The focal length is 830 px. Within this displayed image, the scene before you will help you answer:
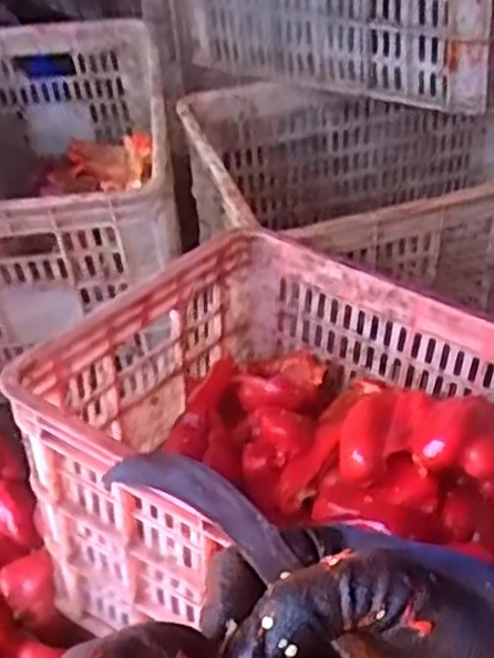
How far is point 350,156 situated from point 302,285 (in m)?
0.480

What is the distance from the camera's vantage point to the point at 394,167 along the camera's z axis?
1353mm

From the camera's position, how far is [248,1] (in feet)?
3.901

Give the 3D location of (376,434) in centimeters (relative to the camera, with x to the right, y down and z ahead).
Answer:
(11.3, 9.2, 70.7)

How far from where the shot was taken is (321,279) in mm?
873

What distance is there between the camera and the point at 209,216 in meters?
1.174

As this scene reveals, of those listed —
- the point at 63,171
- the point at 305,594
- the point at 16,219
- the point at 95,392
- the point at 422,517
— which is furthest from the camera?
the point at 63,171

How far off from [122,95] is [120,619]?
0.956 metres

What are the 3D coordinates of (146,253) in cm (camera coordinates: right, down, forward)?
(-11.7, -8.4, 105.0)

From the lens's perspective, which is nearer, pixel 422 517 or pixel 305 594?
pixel 305 594

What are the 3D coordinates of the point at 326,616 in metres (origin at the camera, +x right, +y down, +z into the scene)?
(0.027, 0.100, 0.274)

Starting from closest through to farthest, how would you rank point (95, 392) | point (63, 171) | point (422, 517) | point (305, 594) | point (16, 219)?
1. point (305, 594)
2. point (422, 517)
3. point (95, 392)
4. point (16, 219)
5. point (63, 171)

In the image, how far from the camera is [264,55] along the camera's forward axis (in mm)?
1217

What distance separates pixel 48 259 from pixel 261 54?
0.429 metres

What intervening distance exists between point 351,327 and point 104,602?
37.4cm

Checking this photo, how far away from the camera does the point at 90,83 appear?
4.764 feet

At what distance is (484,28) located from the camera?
0.932 metres

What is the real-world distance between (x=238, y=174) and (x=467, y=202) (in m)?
0.414

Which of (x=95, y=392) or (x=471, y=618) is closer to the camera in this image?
(x=471, y=618)

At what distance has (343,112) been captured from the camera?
1238mm

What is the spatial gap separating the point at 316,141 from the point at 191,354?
509 millimetres

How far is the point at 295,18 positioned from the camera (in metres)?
1.146
